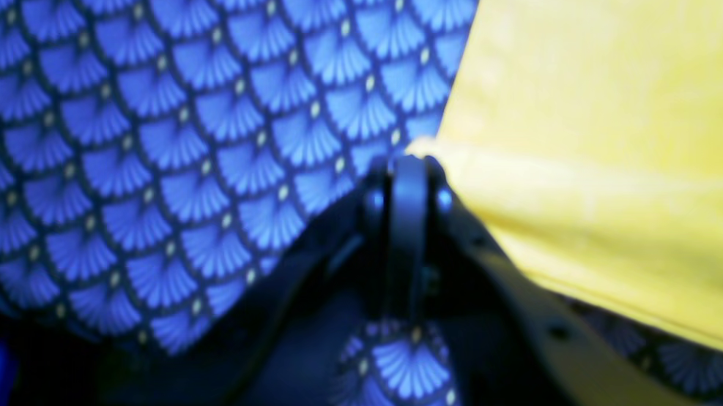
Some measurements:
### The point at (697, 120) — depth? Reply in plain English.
Roughly 16 cm from the viewpoint.

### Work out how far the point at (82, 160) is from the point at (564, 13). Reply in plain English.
Close to 23 cm.

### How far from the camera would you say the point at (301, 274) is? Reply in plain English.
About 8 cm from the camera.

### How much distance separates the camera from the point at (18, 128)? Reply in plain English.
Somewhere near 20 cm.

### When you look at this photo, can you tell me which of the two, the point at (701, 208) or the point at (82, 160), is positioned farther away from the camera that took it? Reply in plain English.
the point at (82, 160)

